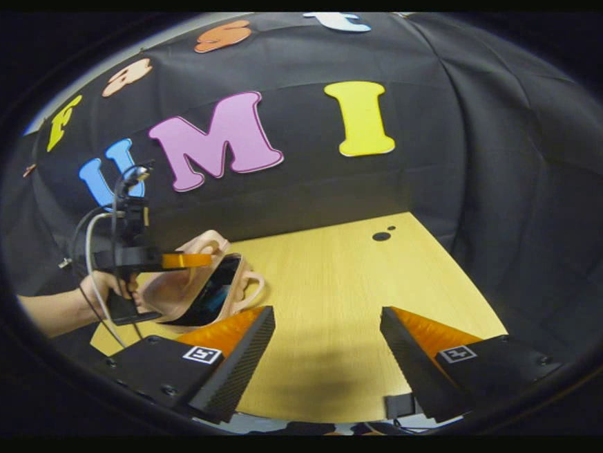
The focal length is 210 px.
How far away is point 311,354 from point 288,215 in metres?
0.487

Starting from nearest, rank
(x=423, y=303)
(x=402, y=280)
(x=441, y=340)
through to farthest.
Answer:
(x=441, y=340), (x=423, y=303), (x=402, y=280)

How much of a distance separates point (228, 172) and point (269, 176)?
12.6cm

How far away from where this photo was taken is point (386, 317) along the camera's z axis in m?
0.121

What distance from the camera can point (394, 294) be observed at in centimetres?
36.7

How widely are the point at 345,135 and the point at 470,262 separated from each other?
2.392 ft

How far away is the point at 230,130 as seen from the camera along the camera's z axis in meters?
0.491

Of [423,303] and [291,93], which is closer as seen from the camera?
[423,303]

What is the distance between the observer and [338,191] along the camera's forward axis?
2.058 feet

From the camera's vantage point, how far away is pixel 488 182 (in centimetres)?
45.0

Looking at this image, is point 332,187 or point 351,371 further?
point 332,187

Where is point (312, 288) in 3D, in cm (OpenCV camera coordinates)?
(2.3, 15.7, 45.6)

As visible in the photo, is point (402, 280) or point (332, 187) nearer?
point (402, 280)

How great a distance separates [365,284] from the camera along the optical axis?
419 mm

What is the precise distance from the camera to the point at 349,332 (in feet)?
1.041

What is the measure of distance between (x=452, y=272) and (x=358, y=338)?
25.8cm

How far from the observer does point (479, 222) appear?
1.797 ft

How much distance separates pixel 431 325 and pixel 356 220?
60.9cm

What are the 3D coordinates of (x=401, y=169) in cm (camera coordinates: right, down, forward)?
(30.3, -20.5, 56.9)

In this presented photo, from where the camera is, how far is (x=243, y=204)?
0.650m

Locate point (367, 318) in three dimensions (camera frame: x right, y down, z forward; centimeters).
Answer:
(11.9, 19.0, 33.4)

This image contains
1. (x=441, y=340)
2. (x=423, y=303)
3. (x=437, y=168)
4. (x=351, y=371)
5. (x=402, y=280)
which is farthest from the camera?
(x=437, y=168)

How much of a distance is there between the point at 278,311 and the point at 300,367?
160mm
